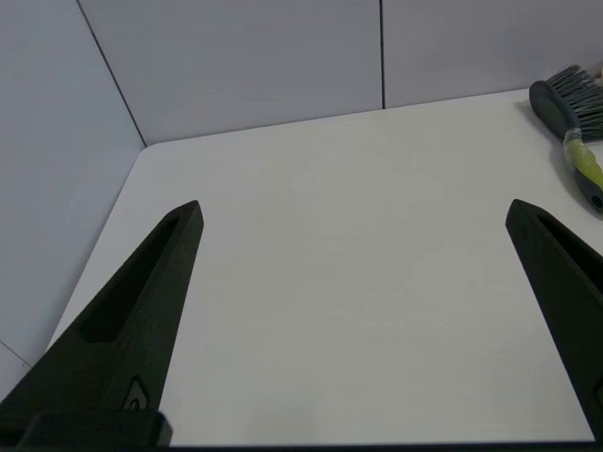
### Pick the nearer of point [539, 21] and point [382, 235].
Point [382, 235].

### Q: distance between the brush near [580, 134] and point [247, 322]? In meters, please.
0.455 m.

### Estimate the distance from the camera to the brush near [580, 134]. In meters, please.
0.476 m.

### Is point [41, 194] nearer than 0.57 m to the camera or not?
Yep.

### Estimate how far from the lens point [307, 83] is. In meters, please.
0.642 m.

### nearer the camera? point [247, 322] or point [299, 140]
Point [247, 322].

### How far into the scene is point [292, 39], counting from the camera? In meters, please.
0.599 m.

